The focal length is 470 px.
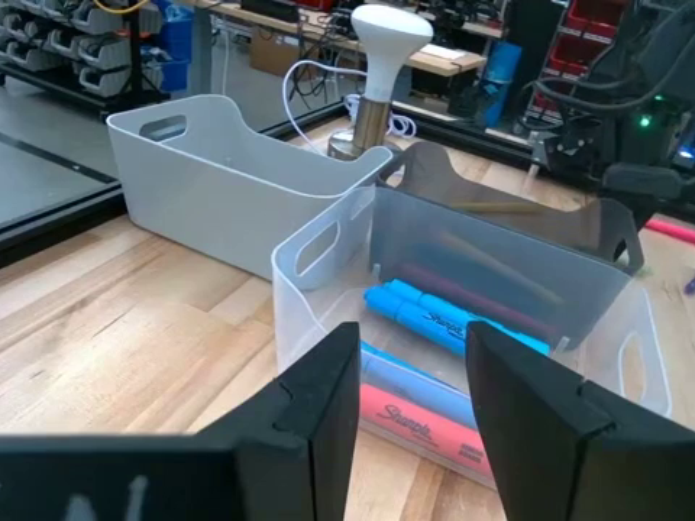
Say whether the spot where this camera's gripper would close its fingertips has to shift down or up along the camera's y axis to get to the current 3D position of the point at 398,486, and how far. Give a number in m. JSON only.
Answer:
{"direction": "down", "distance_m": 0.091}

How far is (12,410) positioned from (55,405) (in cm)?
1.8

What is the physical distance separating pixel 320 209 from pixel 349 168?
0.136 metres

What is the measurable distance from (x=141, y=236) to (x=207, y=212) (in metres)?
0.074

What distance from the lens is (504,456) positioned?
0.082m

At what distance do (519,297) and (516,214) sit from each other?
127 millimetres

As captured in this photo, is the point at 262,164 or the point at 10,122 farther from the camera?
the point at 10,122

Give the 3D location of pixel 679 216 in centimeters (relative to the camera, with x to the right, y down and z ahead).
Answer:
(47.4, -6.3, 63.6)

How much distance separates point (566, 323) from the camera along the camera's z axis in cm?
32.4

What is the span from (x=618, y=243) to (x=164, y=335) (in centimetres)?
35.1

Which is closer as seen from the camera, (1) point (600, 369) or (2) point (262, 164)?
(1) point (600, 369)

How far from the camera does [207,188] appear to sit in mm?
327

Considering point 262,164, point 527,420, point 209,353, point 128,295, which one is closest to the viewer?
point 527,420

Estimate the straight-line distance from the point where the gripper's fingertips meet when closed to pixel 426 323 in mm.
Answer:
209

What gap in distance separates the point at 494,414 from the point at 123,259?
0.324 metres

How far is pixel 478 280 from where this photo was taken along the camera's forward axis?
332mm

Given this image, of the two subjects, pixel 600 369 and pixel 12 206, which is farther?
pixel 12 206

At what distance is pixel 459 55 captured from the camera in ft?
7.343

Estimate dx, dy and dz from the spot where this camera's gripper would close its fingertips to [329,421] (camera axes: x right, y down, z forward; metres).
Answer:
(-0.019, 0.003, -0.042)

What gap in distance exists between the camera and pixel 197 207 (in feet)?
1.124

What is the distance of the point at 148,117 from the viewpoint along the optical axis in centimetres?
39.0

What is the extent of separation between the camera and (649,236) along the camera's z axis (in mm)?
561

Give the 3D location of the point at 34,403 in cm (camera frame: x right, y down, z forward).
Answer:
(-15.3, 7.0, 23.6)

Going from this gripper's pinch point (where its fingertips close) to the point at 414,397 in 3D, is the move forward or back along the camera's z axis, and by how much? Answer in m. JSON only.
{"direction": "forward", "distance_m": 0.130}

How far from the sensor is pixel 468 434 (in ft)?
0.755

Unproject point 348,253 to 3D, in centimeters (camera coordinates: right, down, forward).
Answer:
(0.1, -0.5, 36.1)

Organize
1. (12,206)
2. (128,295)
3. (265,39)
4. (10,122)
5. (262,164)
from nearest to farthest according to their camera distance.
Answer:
(128,295) < (262,164) < (12,206) < (10,122) < (265,39)
